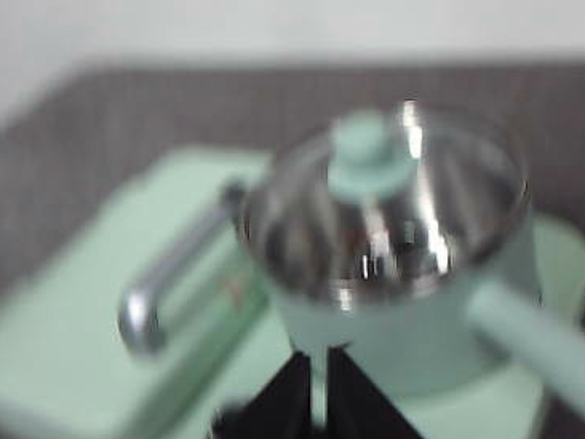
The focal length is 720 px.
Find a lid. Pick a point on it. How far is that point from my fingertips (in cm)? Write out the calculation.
Where the fingertips would meet: at (320, 374), depth ≈ 12.3 cm
Lid: at (386, 203), depth ≈ 36.8 cm
Ahead = object depth − fingertip depth = 36.8 − 12.3 = 24.5 cm
Right of the fingertips ≈ 3.5 cm
Down from the fingertips ≈ -2.9 cm
Straight-line distance = √(ahead² + right² + down²) = √(24.5² + 3.5² + (-2.9)²) = 24.9 cm
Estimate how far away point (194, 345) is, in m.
0.426
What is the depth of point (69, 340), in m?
0.449
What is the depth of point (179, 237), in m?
0.438
